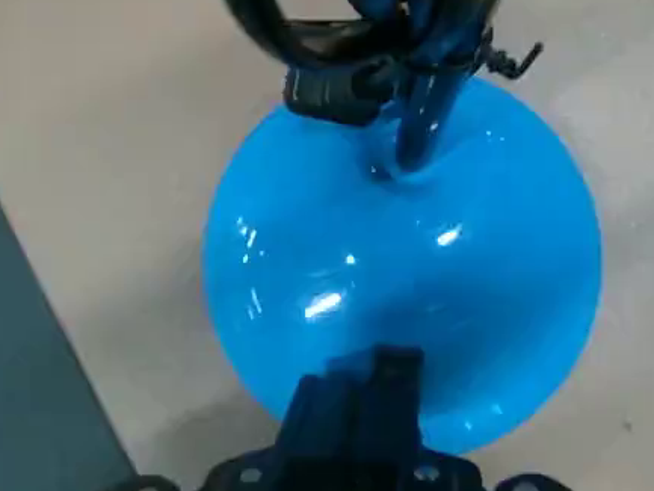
Question: Give the depth of the spot at pixel <553, 132> relative to the camera. Round it.
Answer: Its depth is about 8 in.

Question: Depth to the spot at pixel <120, 37>, please. Round it.
Answer: 9 in.

Question: Distance of the spot at pixel <481, 253> from the lens? Round it.
Answer: Somewhere near 8 in.

